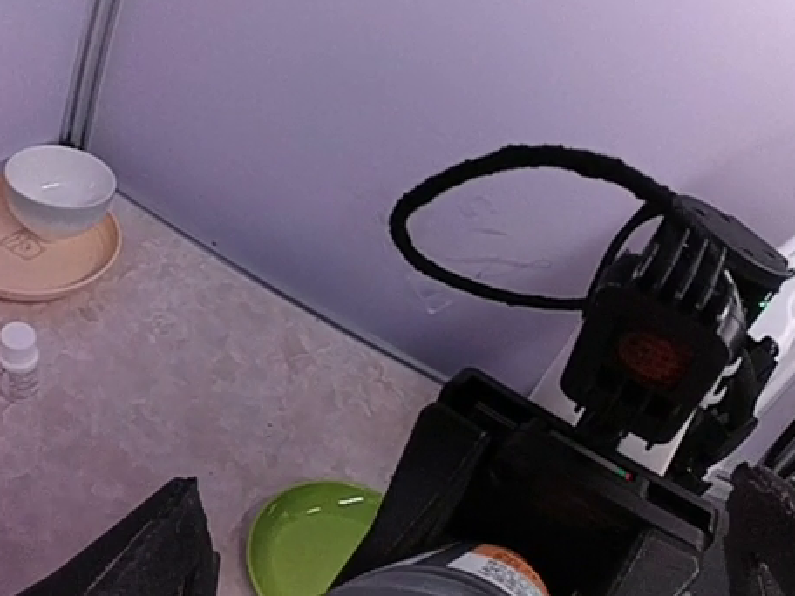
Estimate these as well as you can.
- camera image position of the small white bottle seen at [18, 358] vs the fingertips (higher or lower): higher
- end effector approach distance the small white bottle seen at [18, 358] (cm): 21.3
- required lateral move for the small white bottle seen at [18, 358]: left
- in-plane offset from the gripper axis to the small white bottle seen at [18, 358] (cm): left: 32.0, down: 16.6
